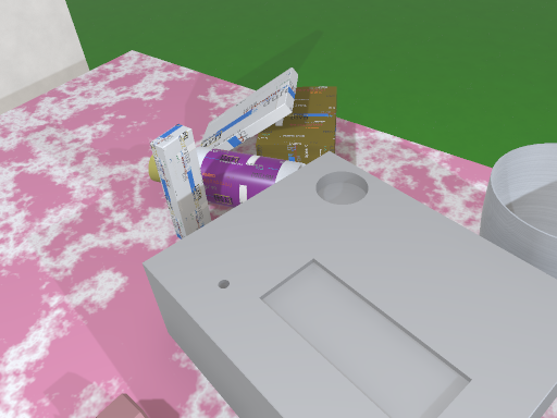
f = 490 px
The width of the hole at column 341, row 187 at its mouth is 3.7cm.
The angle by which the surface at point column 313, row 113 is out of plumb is 90 deg.
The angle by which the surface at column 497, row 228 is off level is 88 deg.
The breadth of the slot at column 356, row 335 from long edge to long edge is 4.3cm.
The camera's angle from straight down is 48 deg.
